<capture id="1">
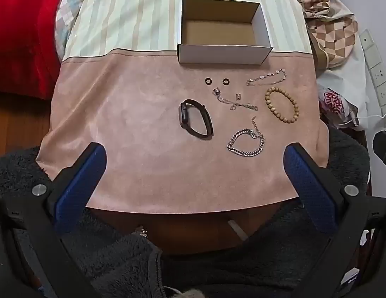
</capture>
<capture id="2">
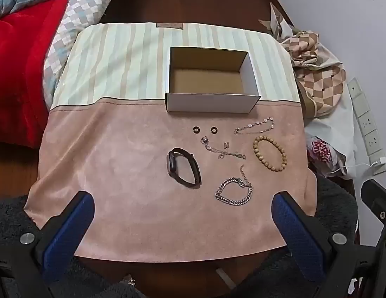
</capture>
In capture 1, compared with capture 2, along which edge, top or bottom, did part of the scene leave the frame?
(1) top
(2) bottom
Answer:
1
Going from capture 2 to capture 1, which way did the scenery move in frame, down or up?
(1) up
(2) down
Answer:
1
